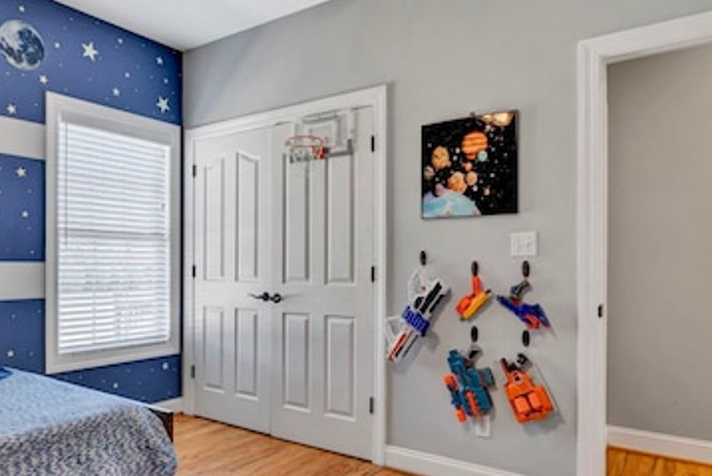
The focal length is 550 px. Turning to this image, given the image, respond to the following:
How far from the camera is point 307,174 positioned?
11.1 feet

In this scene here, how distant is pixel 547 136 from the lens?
2679mm

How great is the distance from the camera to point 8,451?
5.55 feet

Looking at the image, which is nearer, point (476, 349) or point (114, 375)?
point (476, 349)

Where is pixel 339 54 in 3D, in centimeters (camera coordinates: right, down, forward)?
(-12, -108, 330)

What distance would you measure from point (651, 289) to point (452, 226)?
56.4 inches

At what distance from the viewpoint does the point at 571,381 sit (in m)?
2.59

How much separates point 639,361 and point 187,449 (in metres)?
2.76

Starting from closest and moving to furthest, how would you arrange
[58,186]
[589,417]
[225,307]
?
[589,417] < [58,186] < [225,307]

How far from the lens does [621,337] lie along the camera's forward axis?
3.59 metres

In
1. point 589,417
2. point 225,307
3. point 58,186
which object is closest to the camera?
point 589,417

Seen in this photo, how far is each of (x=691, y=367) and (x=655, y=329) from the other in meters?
0.26

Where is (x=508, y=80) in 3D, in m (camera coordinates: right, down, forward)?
(0.72, -0.76, 2.80)

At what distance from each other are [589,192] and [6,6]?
126 inches

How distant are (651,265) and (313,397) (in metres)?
2.16

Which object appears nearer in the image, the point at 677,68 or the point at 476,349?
the point at 476,349

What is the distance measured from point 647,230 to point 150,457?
3.04m

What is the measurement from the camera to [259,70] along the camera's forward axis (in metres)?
3.62

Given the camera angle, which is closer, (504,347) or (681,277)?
(504,347)

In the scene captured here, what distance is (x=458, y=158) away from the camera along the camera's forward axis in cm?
289

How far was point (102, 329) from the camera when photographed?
336cm

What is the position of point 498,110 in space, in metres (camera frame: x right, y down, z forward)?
(0.67, -0.62, 2.81)

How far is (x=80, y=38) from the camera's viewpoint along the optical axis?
330 cm
